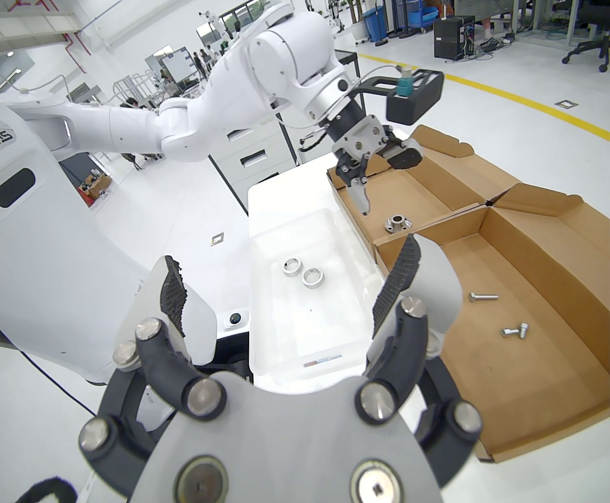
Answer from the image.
Is the spot at (84, 392) out past 3 feet from the camera?
[A] Yes [B] No
A
What depth would a depth sensor at the camera report for the spot at (275, 168)?
[A] 3.8 feet [B] 6.9 feet
A
Depth estimate for the spot at (344, 297), please.
[A] 3.2 feet [B] 6.9 feet [C] 1.5 feet
C
